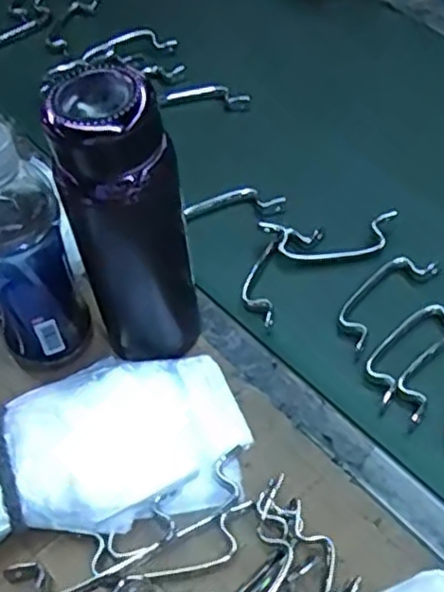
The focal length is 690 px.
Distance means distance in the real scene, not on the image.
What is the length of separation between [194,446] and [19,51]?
0.605 meters

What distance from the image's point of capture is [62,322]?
1.758ft

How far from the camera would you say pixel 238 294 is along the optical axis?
605 millimetres

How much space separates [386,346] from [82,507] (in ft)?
0.889

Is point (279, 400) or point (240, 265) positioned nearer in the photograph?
point (279, 400)

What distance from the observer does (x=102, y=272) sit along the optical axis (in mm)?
517

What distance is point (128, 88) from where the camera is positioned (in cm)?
40.9

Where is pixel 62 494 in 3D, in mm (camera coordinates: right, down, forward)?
(-110, 138, 480)

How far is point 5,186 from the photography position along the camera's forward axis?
0.435 meters

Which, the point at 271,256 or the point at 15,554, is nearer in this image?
the point at 15,554

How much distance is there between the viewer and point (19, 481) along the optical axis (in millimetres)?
477

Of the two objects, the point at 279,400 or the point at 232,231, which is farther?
the point at 232,231

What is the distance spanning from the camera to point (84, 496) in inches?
19.05

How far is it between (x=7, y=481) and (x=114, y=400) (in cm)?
8.9

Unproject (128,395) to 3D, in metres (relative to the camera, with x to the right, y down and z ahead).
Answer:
(-0.067, 0.073, 0.501)

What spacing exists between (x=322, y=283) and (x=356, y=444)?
15.9 cm

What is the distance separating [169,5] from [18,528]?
713 millimetres

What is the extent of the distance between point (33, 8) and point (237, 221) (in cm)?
46.7

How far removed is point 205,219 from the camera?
2.165ft

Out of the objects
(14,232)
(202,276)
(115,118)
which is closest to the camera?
(115,118)

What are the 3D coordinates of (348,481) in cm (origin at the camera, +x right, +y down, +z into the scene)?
(9.4, 13.8, 50.2)

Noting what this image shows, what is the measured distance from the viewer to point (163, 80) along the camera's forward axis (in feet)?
2.684

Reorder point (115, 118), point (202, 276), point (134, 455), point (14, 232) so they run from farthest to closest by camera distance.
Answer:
point (202, 276) → point (134, 455) → point (14, 232) → point (115, 118)
